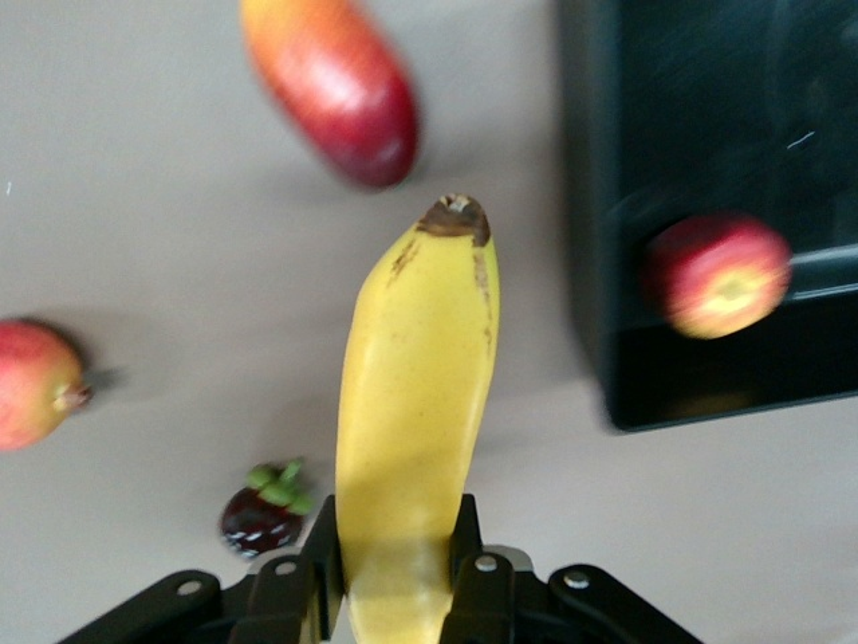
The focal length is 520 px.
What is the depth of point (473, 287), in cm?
11.4
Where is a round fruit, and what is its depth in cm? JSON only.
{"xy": [34, 384], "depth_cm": 30.7}
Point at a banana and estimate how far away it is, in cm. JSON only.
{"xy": [409, 416], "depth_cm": 12.0}
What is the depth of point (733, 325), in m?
0.300
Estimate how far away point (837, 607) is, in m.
0.534
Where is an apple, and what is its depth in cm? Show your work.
Pixel: (716, 275)
Opposite edges: (688, 219), (751, 324)
Apparent span = sqrt((751 - 688)**2 + (324 - 219)**2) = 122 px
Physical span ~ 7.1 cm
Distance from the camera = focal length * physical span / apparent span = 520 * 7.1 / 122 = 30.3 cm
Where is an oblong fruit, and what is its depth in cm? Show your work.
Pixel: (334, 85)
Opposite edges: (287, 117), (386, 39)
Apparent span = sqrt((386 - 287)**2 + (117 - 39)**2) = 126 px
Physical span ~ 6.2 cm
Distance from the camera = focal length * physical span / apparent span = 520 * 6.2 / 126 = 25.6 cm
